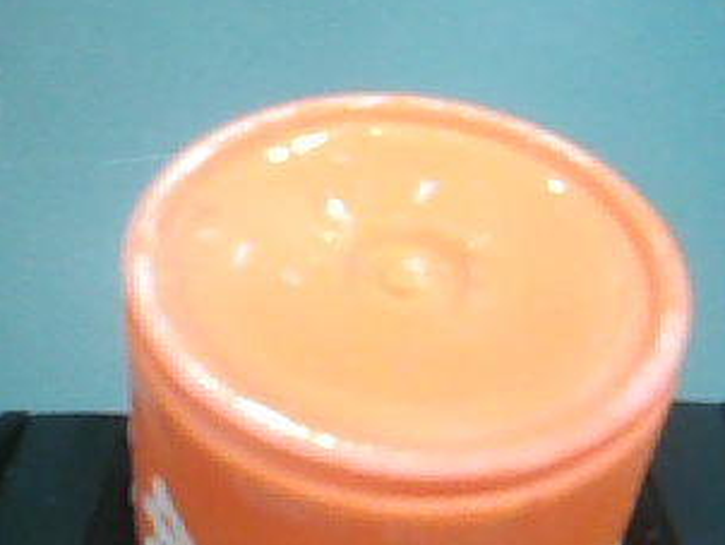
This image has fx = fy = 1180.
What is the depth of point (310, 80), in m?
1.567
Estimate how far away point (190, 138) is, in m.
1.469
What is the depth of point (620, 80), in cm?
166.3
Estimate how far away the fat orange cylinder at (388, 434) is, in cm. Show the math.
Real span ≈ 4.6 cm
Endpoints: (133, 434), (656, 434)
Span in pixels = 656 - 133 = 523 px
Distance from the camera = focal length · real span / span in pixels = 1180 · 4.6 / 523 = 10.4 cm
